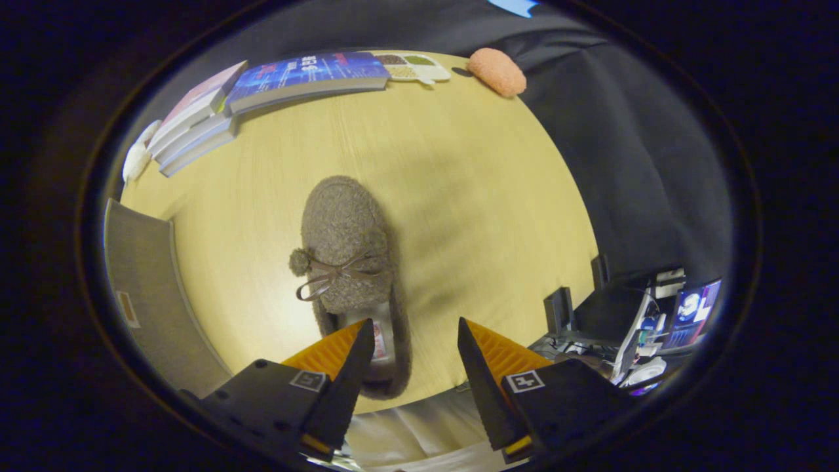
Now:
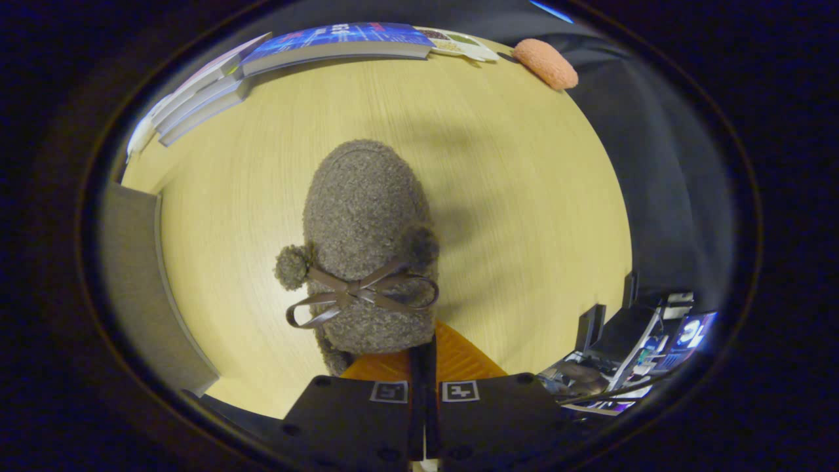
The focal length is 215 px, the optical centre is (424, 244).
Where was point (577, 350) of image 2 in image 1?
[550, 333]
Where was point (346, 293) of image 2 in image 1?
[334, 272]
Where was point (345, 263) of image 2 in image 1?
[332, 256]
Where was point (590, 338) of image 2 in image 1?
[560, 319]
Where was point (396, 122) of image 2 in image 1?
[363, 151]
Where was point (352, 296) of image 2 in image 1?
[337, 274]
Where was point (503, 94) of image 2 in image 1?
[456, 111]
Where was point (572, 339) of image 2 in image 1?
[542, 322]
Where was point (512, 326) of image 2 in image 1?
[477, 310]
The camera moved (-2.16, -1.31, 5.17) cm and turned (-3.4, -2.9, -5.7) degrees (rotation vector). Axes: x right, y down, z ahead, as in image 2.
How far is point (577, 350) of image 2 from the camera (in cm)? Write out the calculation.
Match in image 1: (550, 333)
Lens distortion: too large to triangulate
Depth ≈ 21.5 cm
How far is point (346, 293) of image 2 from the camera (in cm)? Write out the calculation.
Match in image 1: (334, 272)
Lens distortion: too large to triangulate
Depth ≈ 8.7 cm
